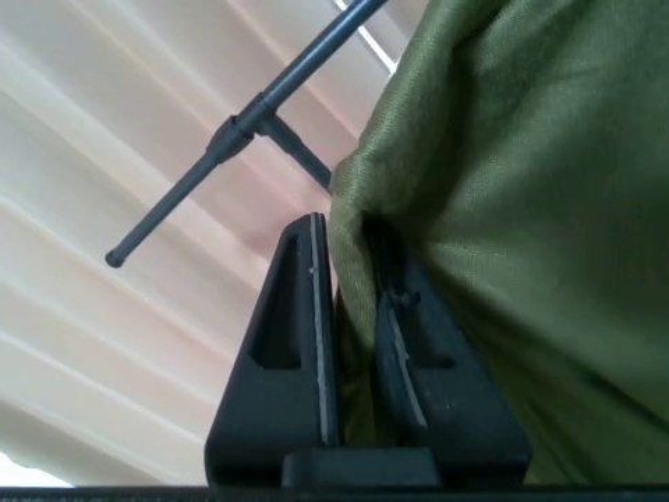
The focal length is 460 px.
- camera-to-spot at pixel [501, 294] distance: 0.125 metres
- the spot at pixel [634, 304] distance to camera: 0.128 metres
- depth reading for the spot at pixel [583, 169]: 0.123 metres
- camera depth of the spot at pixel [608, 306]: 0.127 metres
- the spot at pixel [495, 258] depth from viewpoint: 0.123 metres
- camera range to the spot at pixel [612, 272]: 0.127 metres
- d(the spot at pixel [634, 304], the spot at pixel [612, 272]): 0.011 metres
